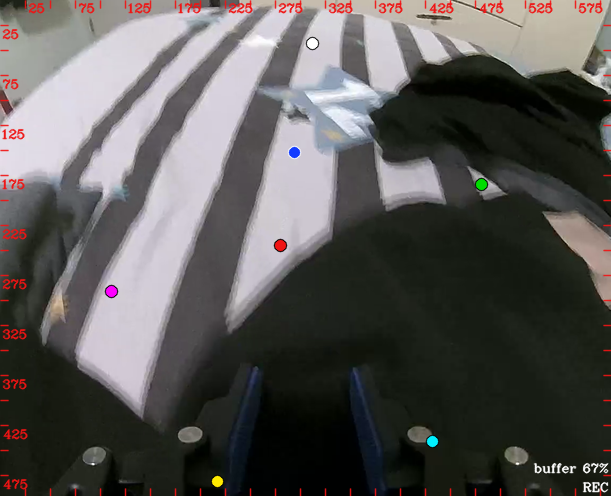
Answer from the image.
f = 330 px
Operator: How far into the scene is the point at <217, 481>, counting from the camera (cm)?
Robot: Close to 5.5 cm.
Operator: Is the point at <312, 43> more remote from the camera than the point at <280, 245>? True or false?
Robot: true
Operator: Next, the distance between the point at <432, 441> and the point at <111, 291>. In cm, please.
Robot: Looks like 22.1 cm.
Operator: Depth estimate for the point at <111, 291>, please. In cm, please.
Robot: Roughly 20.5 cm.
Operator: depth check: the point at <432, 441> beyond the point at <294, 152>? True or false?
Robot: false
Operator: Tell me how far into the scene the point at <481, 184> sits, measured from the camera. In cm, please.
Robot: 29.1 cm.
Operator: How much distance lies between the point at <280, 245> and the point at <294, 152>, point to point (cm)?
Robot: The distance is about 10.7 cm.
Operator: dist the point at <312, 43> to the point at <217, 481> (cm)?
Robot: Approximately 56.5 cm.
